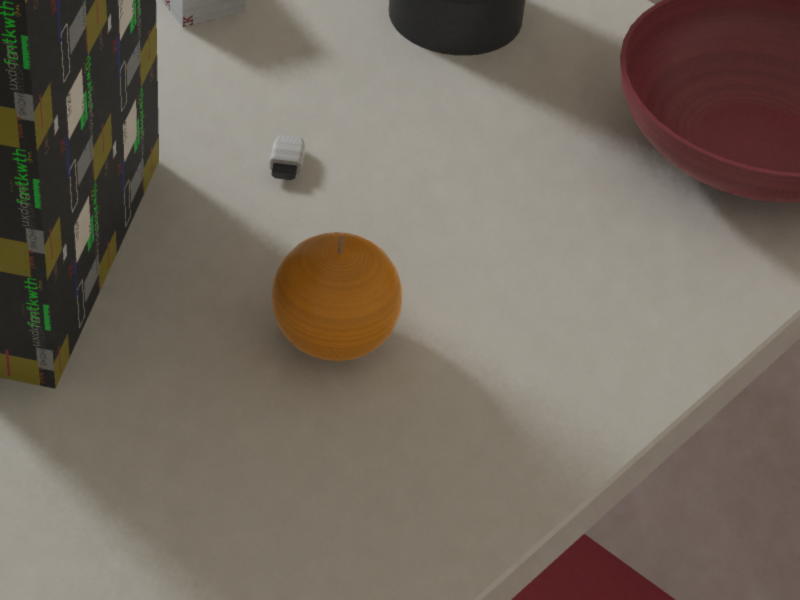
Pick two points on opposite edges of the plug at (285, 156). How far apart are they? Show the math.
Physical size ~ 1.9 cm
Edges: (271, 155), (303, 159)
Size in pixels = sqrt((303 - 271)**2 + (159 - 155)**2) = 32 px
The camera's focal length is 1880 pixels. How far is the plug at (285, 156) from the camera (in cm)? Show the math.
Depth = focal length * physical size / size in pixels = 1880 * 1.9 / 32 = 111.6 cm
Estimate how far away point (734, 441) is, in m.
1.642
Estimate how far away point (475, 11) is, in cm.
117.4
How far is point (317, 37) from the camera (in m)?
1.200
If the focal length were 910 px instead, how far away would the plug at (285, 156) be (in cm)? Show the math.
Depth = focal length * physical size / size in pixels = 910 * 1.9 / 32 = 54.0 cm
